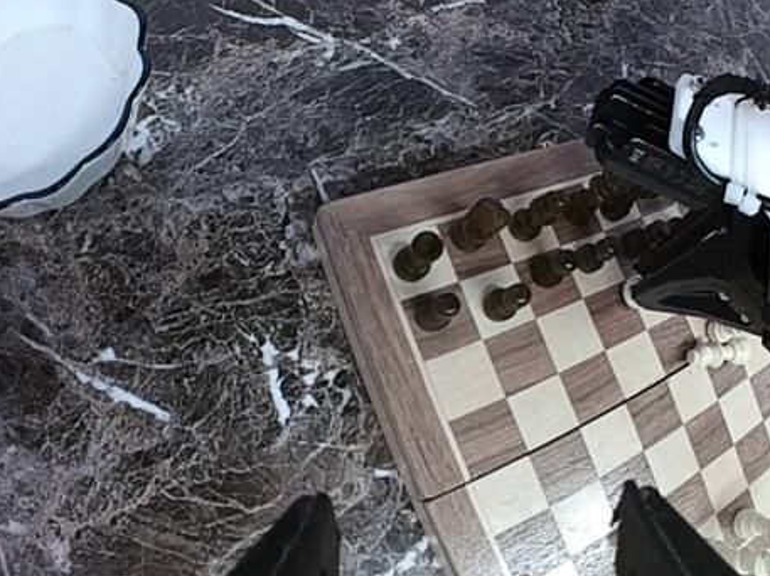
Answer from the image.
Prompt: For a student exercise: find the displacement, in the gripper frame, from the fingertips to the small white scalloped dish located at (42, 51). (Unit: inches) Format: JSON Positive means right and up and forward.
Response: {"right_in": -9.3, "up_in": 2.6, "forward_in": 8.0}

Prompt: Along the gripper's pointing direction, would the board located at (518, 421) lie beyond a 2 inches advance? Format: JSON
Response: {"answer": true}

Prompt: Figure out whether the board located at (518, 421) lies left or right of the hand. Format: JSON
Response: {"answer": "right"}

